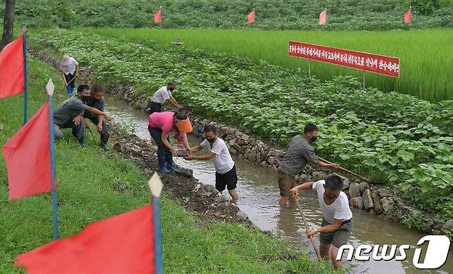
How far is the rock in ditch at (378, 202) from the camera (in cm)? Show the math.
Opposite edges: (374, 190), (379, 212)
Physical size ≈ 34.9 cm
Apparent size = sqrt((379 - 374)^2 + (212 - 190)^2) = 23 px
Focal length ≈ 530 px
Depth = focal length * physical size / apparent size = 530 * 34.9 / 23 = 804.2 cm
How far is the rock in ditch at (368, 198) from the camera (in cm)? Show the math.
Opposite edges: (366, 189), (369, 209)
Physical size ≈ 32.3 cm
Apparent size = sqrt((369 - 366)^2 + (209 - 189)^2) = 20 px
Depth = focal length * physical size / apparent size = 530 * 32.3 / 20 = 856.0 cm
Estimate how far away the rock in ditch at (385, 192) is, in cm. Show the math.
Opposite edges: (377, 193), (392, 192)
Physical size ≈ 22.6 cm
Apparent size = sqrt((392 - 377)^2 + (193 - 192)^2) = 15 px
Depth = focal length * physical size / apparent size = 530 * 22.6 / 15 = 798.5 cm
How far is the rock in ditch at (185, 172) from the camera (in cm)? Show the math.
Opposite edges: (177, 168), (192, 172)
Physical size ≈ 26.8 cm
Apparent size = sqrt((192 - 177)^2 + (172 - 168)^2) = 16 px
Depth = focal length * physical size / apparent size = 530 * 26.8 / 16 = 887.8 cm
